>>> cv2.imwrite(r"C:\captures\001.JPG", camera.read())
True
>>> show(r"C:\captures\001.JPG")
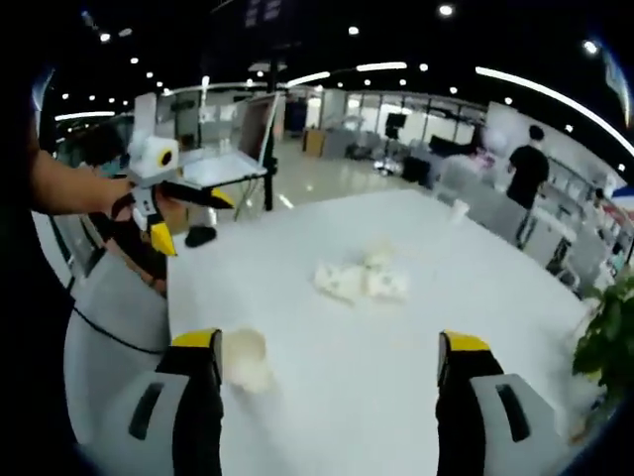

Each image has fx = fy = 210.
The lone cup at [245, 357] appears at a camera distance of 0.20 metres.
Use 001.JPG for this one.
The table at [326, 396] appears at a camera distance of 0.24 metres.
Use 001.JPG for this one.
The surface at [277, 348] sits 0.30 metres from the camera.
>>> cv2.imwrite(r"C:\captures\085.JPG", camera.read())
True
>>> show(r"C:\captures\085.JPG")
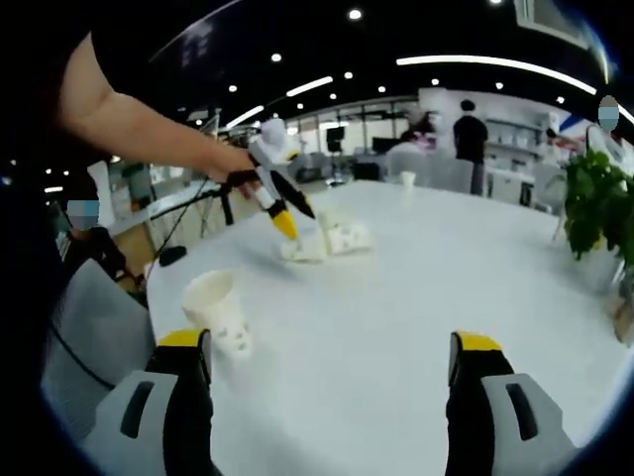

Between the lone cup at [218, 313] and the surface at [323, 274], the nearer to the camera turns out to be the lone cup at [218, 313].
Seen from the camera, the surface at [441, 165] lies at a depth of 1.11 metres.
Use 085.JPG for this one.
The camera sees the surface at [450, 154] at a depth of 2.61 metres.
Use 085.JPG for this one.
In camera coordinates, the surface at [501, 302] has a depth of 0.24 metres.
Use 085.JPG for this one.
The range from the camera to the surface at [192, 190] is 0.66 metres.
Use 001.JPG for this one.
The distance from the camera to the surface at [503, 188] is 2.14 metres.
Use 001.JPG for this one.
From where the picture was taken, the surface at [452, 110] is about 3.66 metres away.
